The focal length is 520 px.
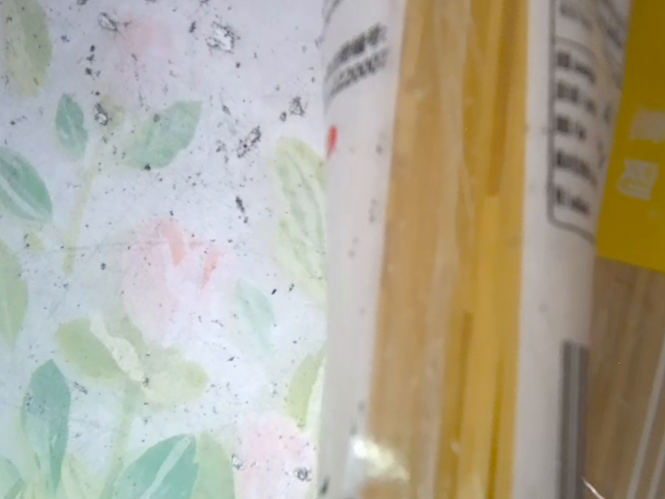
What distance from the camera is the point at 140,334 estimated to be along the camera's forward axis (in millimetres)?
218

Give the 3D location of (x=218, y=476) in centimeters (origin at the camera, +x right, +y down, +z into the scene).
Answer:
(-4.1, 8.1, 20.5)

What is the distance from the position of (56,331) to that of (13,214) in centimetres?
4.7

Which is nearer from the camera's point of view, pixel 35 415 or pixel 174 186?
pixel 174 186

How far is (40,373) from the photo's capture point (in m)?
0.235

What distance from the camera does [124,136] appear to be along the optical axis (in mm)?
220

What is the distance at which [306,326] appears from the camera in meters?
0.192

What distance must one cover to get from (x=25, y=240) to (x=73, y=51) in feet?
0.237

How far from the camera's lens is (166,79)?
21.4 cm

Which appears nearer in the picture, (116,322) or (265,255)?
(265,255)

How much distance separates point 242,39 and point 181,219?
0.216ft

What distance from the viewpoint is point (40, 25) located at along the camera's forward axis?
234 millimetres

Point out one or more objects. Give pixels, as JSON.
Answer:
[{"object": "red-ended bag", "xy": [455, 275]}]

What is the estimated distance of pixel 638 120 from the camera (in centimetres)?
12.3

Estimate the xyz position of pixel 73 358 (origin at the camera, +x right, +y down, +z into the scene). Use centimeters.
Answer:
(-9.9, 4.1, 22.9)

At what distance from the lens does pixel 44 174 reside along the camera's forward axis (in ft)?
0.767

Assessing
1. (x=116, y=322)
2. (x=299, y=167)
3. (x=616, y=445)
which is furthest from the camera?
(x=116, y=322)

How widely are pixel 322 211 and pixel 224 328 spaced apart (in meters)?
0.056
